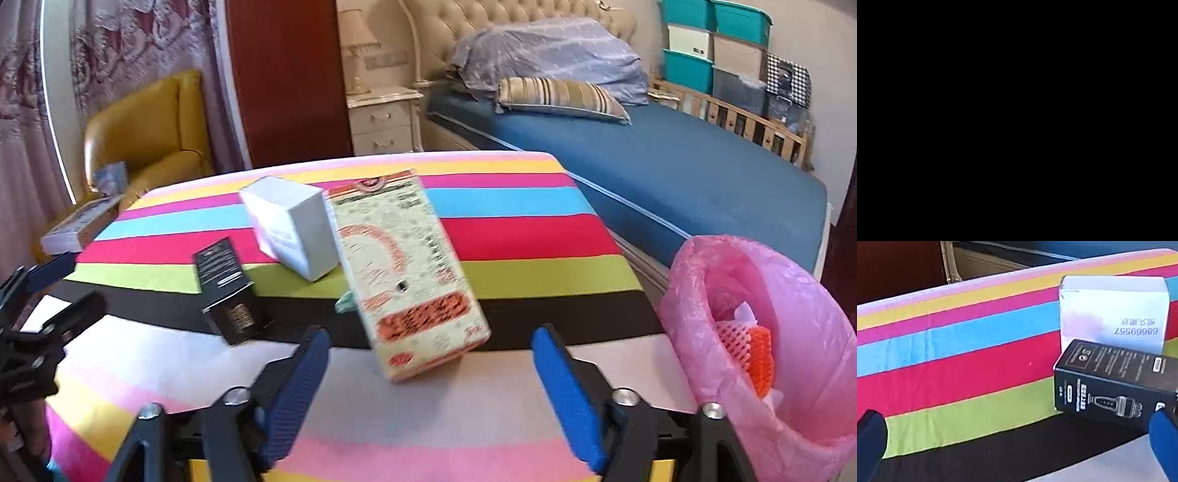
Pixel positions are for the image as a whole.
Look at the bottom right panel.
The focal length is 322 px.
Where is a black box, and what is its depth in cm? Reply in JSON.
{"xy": [1116, 384], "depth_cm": 19.3}
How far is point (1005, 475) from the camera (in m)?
0.18
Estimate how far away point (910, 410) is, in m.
0.24
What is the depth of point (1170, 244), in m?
1.03
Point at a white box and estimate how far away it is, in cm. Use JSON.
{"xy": [1114, 313], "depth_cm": 25.1}
